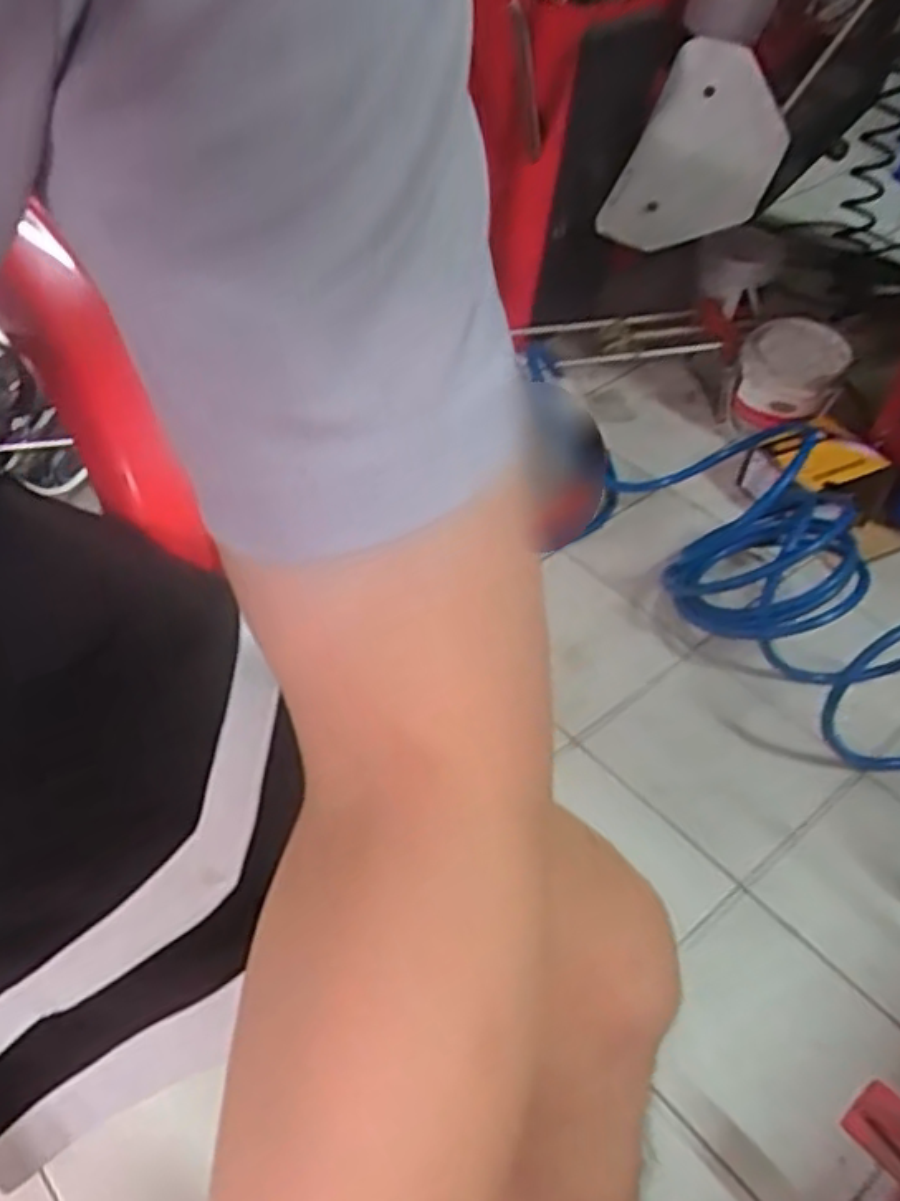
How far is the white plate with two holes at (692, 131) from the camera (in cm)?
107.3
